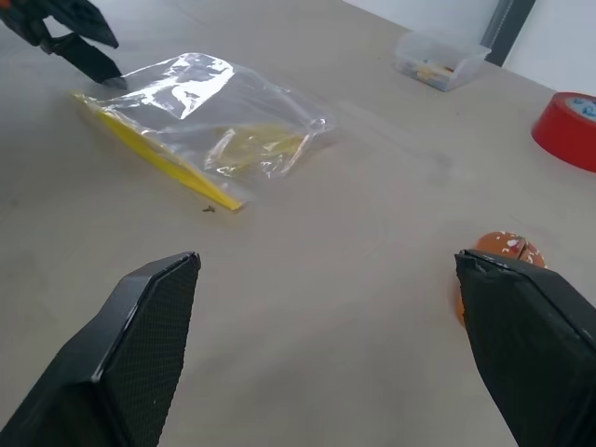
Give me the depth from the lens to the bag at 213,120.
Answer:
0.340 m.
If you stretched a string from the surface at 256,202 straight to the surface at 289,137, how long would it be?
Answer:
0.097 m.
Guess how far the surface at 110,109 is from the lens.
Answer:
0.332 m.
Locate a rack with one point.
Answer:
Rack not visible.
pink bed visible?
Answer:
No.
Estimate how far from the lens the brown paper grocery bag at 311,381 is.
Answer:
No brown paper grocery bag in view.
